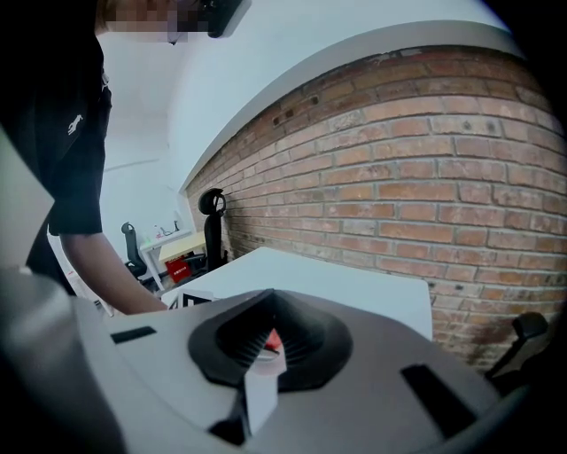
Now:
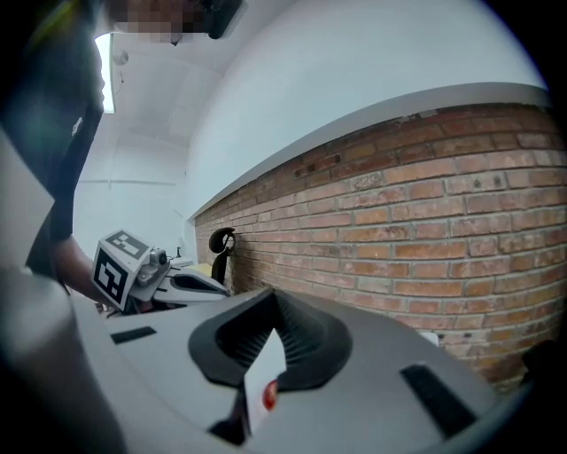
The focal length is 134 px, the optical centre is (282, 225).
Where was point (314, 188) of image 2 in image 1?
[293, 134]
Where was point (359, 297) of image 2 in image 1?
[345, 240]
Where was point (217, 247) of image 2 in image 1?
[209, 210]
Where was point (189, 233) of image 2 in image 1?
[182, 205]
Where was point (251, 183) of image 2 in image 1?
[232, 141]
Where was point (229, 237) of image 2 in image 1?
[218, 198]
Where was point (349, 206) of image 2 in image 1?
[329, 147]
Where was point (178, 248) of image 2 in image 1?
[175, 222]
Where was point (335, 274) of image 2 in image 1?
[320, 219]
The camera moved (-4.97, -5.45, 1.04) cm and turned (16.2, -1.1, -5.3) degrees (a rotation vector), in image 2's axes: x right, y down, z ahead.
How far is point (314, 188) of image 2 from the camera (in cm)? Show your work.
In image 1: (293, 134)
Lens distortion: too large to triangulate
Depth by eye ≈ 52.4 cm
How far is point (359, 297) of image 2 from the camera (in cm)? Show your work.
In image 1: (345, 240)
Lens distortion: too large to triangulate
Depth by eye ≈ 40.1 cm
